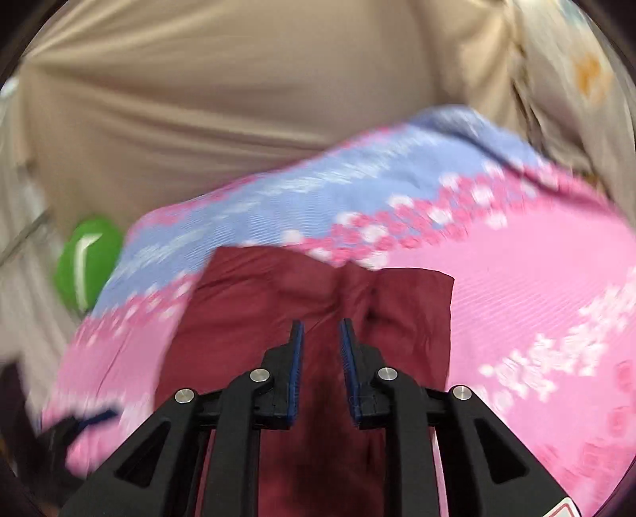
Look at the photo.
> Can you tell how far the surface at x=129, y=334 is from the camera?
~0.394 m.
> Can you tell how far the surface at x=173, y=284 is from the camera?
~0.474 m.
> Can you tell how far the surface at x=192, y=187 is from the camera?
~0.613 m.
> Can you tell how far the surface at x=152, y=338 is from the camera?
~0.361 m.
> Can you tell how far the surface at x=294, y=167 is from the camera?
~0.577 m.
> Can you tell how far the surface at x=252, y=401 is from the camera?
~0.063 m.
